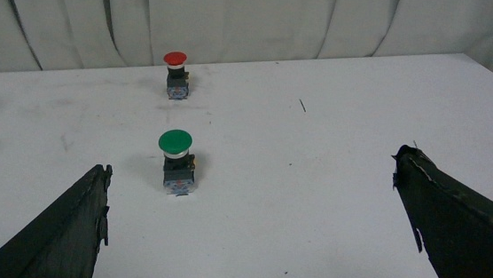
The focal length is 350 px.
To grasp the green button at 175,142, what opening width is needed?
3.9 cm
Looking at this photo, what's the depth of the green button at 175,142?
41.7 cm
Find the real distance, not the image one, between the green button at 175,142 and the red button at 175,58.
23.0 cm
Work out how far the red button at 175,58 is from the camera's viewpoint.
61.5 cm
